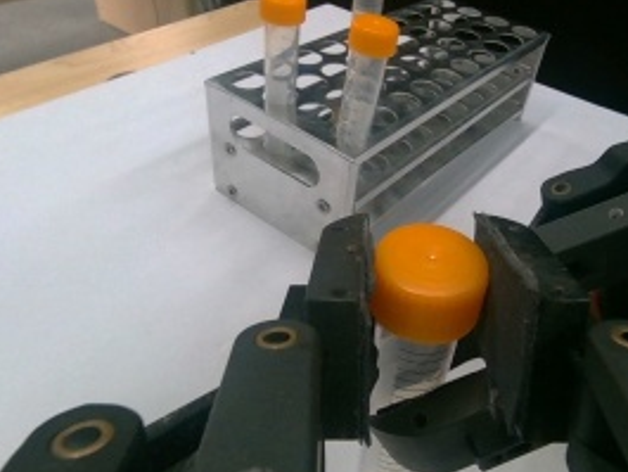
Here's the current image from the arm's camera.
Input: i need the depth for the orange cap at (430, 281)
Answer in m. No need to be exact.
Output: around 0.09 meters
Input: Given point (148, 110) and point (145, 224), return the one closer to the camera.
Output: point (145, 224)
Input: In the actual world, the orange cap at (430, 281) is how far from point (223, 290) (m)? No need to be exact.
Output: around 0.19 meters
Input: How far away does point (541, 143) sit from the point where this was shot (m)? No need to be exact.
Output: around 0.40 meters
